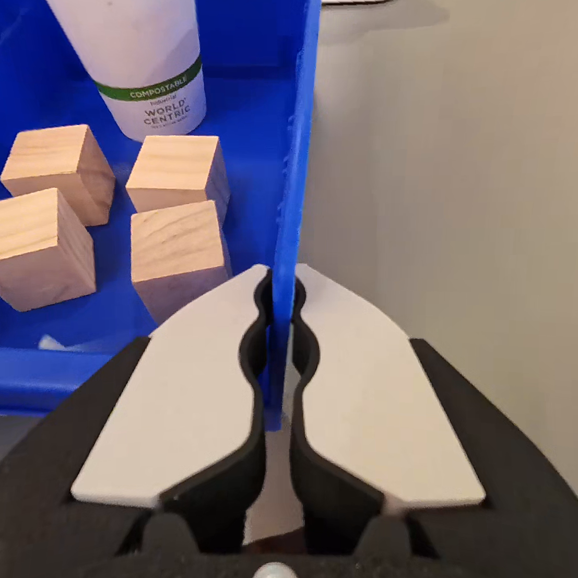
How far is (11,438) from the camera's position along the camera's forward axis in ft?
0.59

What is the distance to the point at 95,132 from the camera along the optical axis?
0.29 meters

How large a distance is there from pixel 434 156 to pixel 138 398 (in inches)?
9.35

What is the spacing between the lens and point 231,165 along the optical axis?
267mm

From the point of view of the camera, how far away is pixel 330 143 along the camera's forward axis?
27.4 centimetres

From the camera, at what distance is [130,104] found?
256mm

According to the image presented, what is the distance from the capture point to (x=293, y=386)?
184 mm

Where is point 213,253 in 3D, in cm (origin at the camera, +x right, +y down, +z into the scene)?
(-3.2, -1.4, 17.6)

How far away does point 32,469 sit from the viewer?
6.5 cm

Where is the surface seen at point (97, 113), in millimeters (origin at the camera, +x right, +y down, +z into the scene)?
(-139, -126, 305)

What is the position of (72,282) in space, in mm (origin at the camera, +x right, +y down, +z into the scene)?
(-106, -2, 203)

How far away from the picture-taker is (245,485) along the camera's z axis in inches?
2.80

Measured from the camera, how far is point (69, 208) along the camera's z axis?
212 mm
